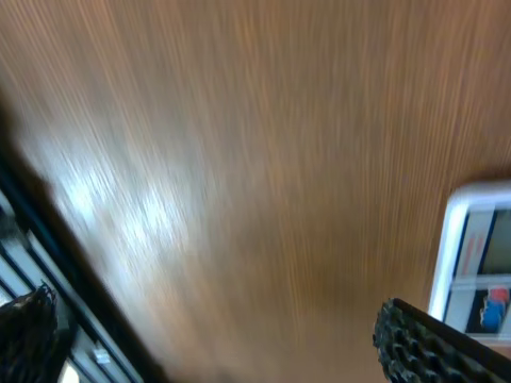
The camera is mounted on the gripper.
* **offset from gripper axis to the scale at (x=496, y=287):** right: 19.3 centimeters, down: 9.4 centimeters
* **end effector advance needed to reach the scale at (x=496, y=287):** 11.6 centimeters
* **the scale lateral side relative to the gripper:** right
